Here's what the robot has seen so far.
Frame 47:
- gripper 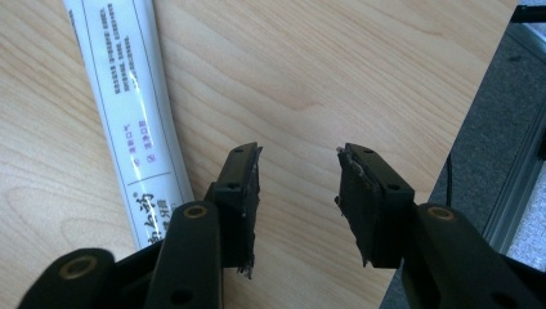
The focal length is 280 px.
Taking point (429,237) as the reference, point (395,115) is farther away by 120 millimeters.
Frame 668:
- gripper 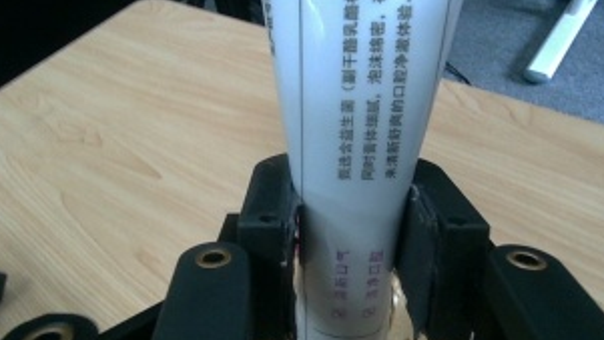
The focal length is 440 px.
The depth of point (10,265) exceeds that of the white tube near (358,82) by 218 millimeters.
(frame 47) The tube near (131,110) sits 128 millimeters from the camera.
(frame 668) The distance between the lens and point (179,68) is 415 millimeters.
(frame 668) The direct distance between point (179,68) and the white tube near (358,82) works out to 375 millimeters.
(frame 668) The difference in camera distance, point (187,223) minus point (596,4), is -1141 millimeters.
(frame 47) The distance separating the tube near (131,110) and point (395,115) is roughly 153 millimeters.
